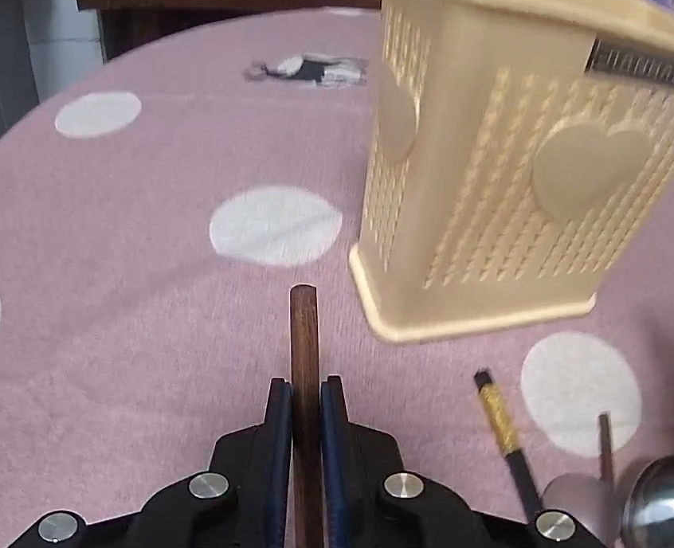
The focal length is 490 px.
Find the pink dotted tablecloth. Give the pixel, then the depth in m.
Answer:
(114,291), 0.221 m

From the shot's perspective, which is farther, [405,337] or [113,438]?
[405,337]

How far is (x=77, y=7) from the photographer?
1.953 ft

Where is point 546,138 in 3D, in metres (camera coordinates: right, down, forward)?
(0.068, -0.043, 0.143)

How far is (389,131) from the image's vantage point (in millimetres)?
175

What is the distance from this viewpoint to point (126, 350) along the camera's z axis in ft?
0.66

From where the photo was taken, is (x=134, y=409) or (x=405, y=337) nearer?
(x=134, y=409)

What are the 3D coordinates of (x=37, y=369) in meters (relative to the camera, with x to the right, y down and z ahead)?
(-0.133, 0.043, 0.186)

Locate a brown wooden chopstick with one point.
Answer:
(304, 338)

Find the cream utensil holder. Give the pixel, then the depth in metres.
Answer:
(528, 163), 0.151 metres

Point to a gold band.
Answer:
(500, 426)

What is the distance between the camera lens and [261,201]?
27.5 centimetres

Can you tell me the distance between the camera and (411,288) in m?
0.20

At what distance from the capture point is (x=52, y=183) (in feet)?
0.88

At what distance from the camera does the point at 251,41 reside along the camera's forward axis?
43.7 centimetres

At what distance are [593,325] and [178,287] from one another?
8.55 inches

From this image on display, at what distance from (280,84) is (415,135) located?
25.9 centimetres

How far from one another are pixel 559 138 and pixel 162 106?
0.970 feet

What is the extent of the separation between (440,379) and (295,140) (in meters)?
0.19

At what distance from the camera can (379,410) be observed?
19.6cm

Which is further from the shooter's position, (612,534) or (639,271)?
(639,271)
